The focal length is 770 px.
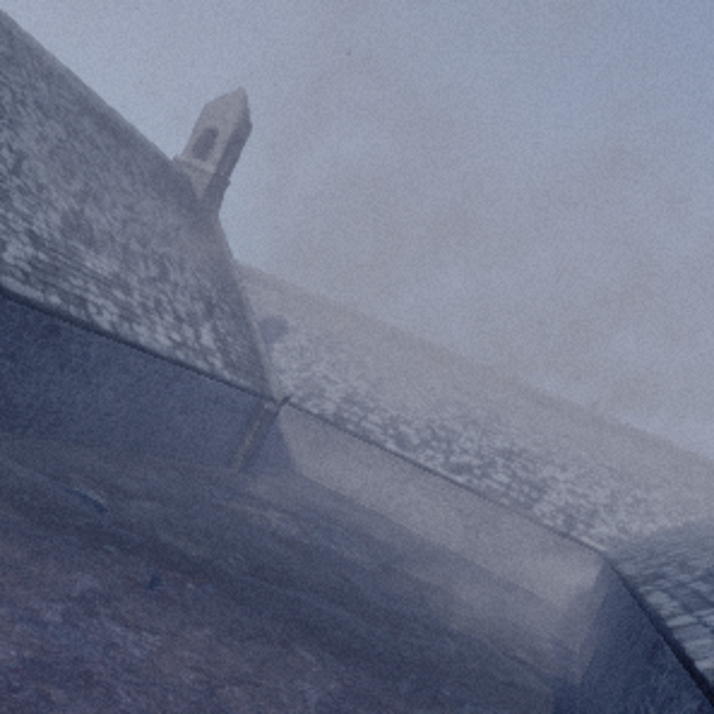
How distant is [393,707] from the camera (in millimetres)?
10801

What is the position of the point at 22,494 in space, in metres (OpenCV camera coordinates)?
(-5.61, 2.32, 12.63)

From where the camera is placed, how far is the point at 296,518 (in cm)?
2320

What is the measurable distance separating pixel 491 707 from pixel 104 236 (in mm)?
14636

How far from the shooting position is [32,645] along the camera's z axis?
768cm

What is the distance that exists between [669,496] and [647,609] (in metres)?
26.6

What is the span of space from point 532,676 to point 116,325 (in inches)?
498

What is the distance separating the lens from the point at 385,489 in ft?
116

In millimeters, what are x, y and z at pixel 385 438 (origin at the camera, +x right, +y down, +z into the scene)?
(1303, 3946, 36115)

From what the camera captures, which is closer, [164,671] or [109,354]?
[164,671]

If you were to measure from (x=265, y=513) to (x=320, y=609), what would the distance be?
756cm

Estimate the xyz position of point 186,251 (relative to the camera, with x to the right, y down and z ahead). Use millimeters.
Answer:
(-5723, -3449, 25670)

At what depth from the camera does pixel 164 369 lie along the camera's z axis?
835 inches

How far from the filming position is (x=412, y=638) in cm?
1528

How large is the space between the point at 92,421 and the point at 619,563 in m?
14.9

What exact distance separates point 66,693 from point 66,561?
3.68 meters

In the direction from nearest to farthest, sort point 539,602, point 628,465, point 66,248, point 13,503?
point 13,503 → point 66,248 → point 539,602 → point 628,465

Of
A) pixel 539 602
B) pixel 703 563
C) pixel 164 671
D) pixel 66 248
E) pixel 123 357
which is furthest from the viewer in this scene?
pixel 539 602

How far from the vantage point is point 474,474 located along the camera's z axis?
34922mm

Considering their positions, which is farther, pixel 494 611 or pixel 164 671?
pixel 494 611

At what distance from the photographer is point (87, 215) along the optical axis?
19715mm

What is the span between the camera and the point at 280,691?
31.2ft

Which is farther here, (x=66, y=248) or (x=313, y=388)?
(x=313, y=388)
